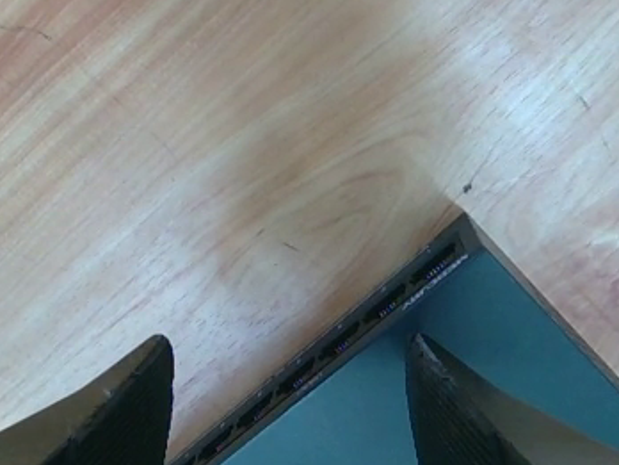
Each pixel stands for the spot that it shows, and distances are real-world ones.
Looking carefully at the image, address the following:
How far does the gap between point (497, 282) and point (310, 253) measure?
0.156ft

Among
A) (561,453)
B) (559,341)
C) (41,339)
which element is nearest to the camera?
(561,453)

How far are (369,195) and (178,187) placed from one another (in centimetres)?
4.6

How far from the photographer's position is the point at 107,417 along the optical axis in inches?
3.88

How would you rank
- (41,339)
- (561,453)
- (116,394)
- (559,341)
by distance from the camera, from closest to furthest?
(561,453), (116,394), (559,341), (41,339)

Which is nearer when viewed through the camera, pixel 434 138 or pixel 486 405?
pixel 486 405

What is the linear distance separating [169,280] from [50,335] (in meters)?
0.038

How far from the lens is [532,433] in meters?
0.092

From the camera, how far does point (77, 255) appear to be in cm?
17.4

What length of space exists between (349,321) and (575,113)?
7.0 cm

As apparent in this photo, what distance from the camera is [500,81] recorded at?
0.156 meters

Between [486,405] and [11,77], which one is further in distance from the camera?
[11,77]

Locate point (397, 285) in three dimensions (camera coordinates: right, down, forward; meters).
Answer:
(0.020, 0.013, 0.162)

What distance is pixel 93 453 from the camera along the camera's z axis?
0.091 metres

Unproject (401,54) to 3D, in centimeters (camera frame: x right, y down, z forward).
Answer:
(2.0, -3.9, 15.5)

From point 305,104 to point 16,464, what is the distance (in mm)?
104

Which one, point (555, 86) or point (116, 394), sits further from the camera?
point (555, 86)

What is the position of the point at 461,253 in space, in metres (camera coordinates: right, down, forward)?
(0.032, 0.005, 0.147)

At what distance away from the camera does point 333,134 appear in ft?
0.530

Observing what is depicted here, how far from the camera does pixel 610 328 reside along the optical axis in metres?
0.173

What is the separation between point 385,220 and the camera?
0.548 feet

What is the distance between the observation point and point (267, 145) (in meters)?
0.163

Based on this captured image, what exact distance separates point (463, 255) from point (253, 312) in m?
0.058
